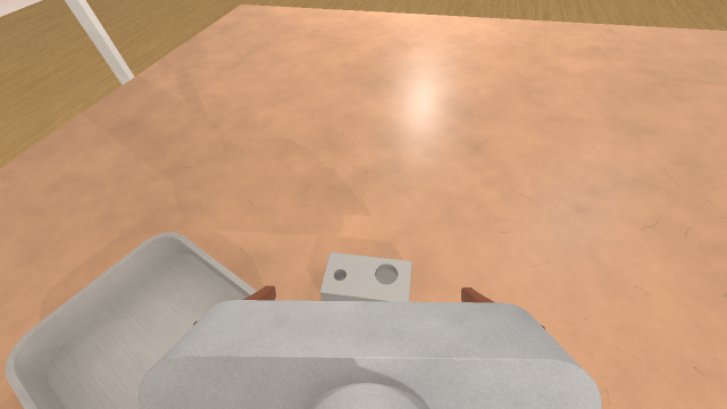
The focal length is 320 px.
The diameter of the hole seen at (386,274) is 1.7 cm.
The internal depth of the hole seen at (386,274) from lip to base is 0.8 cm.
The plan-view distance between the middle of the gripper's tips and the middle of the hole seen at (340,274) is 4.3 cm.
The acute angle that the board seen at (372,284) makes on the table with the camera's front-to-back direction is 77°.
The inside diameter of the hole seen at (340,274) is 0.9 cm.
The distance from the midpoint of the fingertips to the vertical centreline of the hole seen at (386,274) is 3.8 cm.
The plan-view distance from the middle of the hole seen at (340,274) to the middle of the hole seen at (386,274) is 3.4 cm.
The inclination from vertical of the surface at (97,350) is 90°.
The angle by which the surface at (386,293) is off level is 1°.
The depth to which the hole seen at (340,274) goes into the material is 1.3 cm.
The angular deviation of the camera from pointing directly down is 40°.
